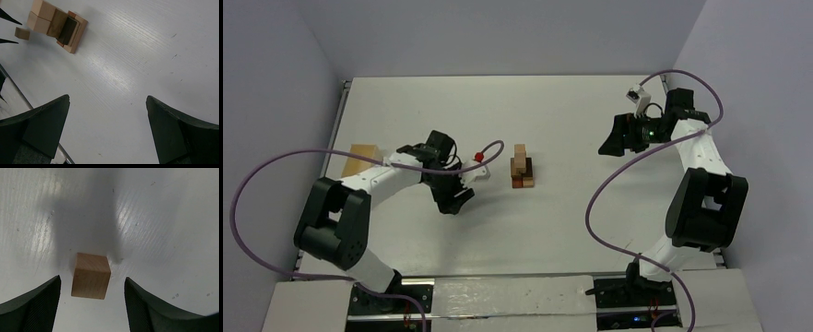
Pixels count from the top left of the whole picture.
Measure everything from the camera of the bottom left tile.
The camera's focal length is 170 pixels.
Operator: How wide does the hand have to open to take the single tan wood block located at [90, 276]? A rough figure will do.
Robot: roughly 29 mm
